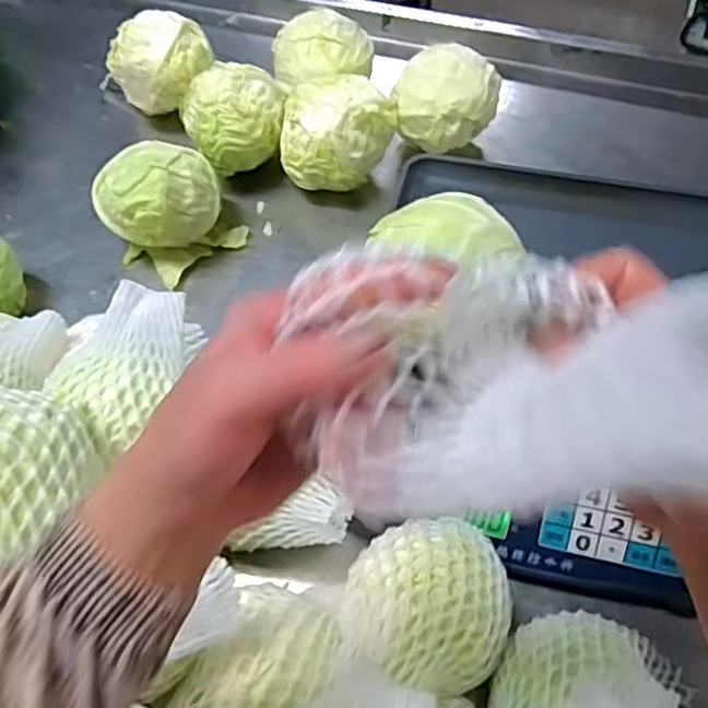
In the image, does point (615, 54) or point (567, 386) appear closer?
point (567, 386)

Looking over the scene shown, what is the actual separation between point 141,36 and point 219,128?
0.536 ft

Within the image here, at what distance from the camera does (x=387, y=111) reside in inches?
28.84

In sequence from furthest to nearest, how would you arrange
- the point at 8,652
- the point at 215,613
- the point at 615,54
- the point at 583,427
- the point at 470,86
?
the point at 615,54, the point at 470,86, the point at 215,613, the point at 8,652, the point at 583,427

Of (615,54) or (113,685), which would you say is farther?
(615,54)

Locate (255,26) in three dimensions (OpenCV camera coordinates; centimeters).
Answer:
(-13.8, -45.5, 96.2)

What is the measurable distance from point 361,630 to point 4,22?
98.0 centimetres

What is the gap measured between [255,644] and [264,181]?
52.5cm

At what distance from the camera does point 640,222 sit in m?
0.612

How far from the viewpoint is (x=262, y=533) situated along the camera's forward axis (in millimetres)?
519

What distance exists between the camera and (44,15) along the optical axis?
3.207 feet

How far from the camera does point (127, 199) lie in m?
0.674

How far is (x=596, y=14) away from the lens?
1918 mm

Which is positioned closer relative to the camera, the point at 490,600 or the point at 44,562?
the point at 44,562

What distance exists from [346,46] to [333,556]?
553mm

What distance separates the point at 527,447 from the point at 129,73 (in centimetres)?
75.6

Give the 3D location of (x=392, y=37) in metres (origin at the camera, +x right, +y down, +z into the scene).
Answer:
(0.052, -0.420, 0.918)

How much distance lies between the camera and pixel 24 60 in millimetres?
933

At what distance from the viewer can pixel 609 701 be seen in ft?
1.158

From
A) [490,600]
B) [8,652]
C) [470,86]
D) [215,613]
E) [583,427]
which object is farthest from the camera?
[470,86]

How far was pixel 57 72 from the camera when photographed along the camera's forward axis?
0.905 m

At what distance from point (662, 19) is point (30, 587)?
231.3 centimetres

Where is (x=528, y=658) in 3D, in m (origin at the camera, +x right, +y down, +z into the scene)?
(0.116, 0.202, 0.460)
